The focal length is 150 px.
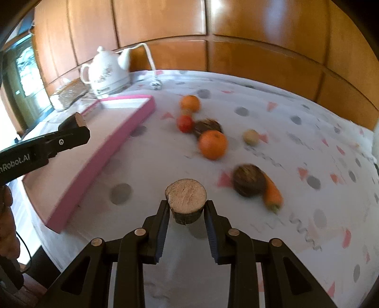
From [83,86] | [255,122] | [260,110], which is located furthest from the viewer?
[83,86]

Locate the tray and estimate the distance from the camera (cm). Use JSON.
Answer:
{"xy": [123, 123], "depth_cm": 21.1}

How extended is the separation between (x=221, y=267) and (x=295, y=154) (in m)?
0.21

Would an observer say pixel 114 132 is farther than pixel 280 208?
Yes

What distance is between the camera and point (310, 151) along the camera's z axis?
0.654ft

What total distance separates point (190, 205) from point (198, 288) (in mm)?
80

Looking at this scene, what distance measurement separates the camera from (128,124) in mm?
224

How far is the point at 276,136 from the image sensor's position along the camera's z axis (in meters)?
0.23

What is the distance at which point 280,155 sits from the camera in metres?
0.20

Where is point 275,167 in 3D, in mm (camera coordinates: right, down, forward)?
(131, 2, 183)

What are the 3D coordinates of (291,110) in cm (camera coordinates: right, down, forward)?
(23.9, -12.4, 25.1)

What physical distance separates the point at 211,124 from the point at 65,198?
225 mm

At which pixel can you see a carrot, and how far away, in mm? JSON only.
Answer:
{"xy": [272, 193], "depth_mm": 140}

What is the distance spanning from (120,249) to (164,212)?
4.2 centimetres

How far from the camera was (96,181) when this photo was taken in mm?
175

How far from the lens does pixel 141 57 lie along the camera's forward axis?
0.43 m

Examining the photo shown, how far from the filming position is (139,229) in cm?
7.6

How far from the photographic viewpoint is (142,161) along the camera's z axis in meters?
0.20

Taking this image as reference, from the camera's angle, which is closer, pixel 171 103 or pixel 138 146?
pixel 138 146
